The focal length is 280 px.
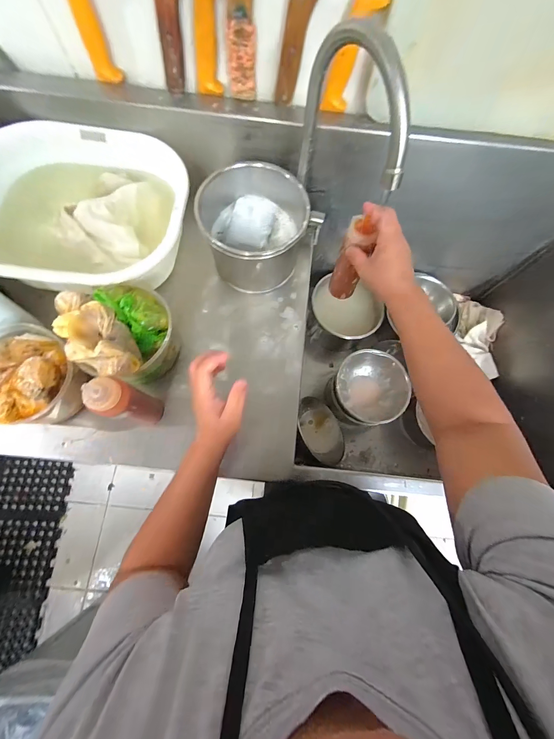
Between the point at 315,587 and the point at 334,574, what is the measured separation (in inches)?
0.75

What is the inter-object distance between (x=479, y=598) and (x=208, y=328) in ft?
1.525

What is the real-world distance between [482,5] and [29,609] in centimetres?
188.5

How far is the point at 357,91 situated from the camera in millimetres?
446

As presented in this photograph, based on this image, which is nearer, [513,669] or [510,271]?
[513,669]

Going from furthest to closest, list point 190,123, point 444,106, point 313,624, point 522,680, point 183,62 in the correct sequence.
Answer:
point 190,123, point 444,106, point 183,62, point 313,624, point 522,680

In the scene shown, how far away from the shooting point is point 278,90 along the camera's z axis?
1.441 feet

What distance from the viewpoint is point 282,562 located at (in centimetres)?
24.3

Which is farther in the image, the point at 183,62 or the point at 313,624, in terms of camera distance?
the point at 183,62

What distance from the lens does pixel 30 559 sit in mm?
1061

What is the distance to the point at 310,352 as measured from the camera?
2.710 feet

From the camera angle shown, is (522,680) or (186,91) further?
(186,91)

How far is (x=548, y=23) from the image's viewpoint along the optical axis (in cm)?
37.3

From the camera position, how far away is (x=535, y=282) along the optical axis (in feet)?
2.141

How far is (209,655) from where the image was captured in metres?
0.186

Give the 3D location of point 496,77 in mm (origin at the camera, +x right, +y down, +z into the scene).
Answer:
(337, -448, 433)

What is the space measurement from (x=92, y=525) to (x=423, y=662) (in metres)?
1.331

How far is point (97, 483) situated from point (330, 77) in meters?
1.418

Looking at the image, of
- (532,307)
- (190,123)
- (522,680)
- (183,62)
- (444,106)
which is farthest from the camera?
(532,307)

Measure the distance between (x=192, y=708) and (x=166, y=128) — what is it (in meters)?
0.818

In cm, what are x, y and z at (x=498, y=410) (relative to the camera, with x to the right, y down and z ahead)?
(23.6, 4.4, 30.1)

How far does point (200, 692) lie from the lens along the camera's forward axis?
168 mm

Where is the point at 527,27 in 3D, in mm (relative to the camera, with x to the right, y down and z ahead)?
(340, -465, 384)
